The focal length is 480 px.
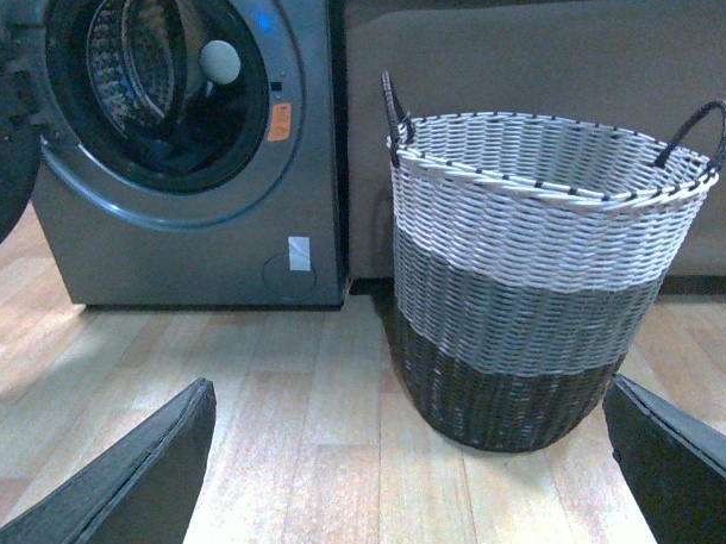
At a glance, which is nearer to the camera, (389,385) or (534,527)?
(534,527)

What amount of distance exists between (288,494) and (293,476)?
30mm

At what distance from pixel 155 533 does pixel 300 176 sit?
826 millimetres

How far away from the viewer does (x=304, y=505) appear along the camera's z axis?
24.92 inches

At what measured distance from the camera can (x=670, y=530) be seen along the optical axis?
0.082 meters

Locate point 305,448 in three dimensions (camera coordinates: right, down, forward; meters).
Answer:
(-0.089, 0.271, 0.720)

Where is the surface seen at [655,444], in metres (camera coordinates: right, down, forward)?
(0.052, 0.031, 0.084)

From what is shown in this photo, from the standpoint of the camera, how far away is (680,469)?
0.079 m

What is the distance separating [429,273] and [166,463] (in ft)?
1.851

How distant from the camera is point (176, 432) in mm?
82

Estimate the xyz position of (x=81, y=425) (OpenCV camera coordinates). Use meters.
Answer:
(-0.464, 0.254, 0.767)

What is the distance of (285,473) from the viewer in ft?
2.230

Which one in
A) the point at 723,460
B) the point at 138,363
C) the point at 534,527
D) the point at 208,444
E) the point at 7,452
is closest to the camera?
the point at 723,460

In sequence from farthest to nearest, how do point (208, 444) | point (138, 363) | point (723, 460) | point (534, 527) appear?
point (138, 363) > point (534, 527) > point (208, 444) > point (723, 460)

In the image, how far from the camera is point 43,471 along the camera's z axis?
2.263 feet

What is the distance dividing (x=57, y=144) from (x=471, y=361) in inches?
31.87

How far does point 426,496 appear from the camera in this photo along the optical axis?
25.38 inches

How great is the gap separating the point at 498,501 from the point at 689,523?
0.634 metres

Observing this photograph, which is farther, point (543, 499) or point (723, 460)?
point (543, 499)

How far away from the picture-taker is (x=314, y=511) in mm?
626

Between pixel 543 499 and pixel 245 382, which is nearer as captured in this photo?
pixel 543 499

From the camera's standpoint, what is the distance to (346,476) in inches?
26.54
